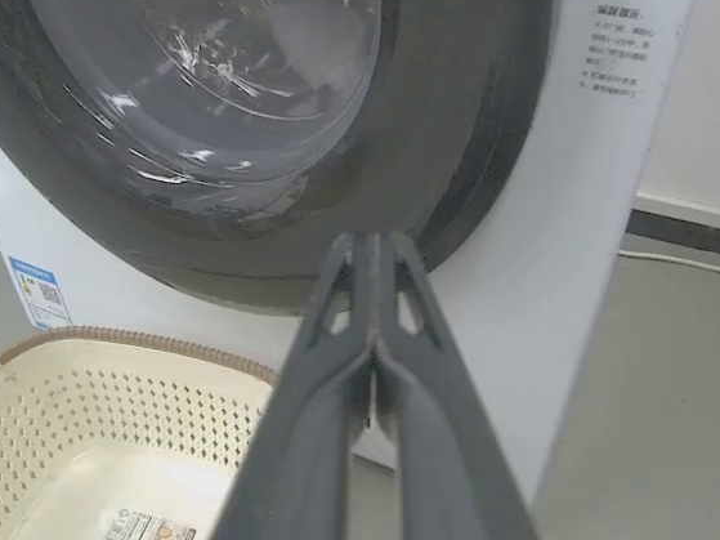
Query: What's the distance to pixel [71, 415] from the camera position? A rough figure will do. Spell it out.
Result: sixty-five centimetres
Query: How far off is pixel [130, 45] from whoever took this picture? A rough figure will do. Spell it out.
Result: fifty-one centimetres
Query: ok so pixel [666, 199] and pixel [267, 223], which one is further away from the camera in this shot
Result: pixel [666, 199]
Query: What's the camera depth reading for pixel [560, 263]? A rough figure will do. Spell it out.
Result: forty-one centimetres
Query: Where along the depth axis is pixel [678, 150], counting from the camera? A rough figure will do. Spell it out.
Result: eighty-six centimetres
